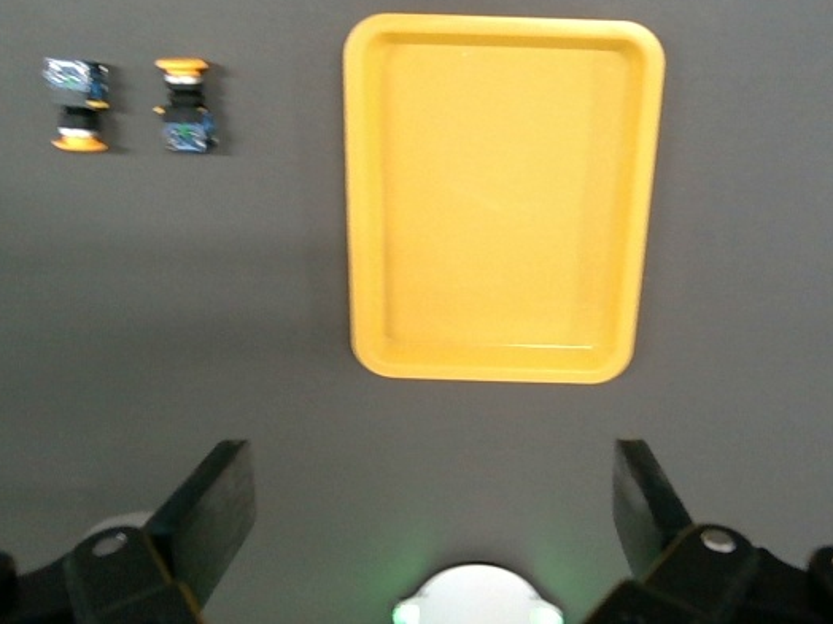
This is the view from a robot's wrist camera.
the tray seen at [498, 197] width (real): 26.8 cm
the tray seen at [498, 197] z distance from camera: 57.1 cm
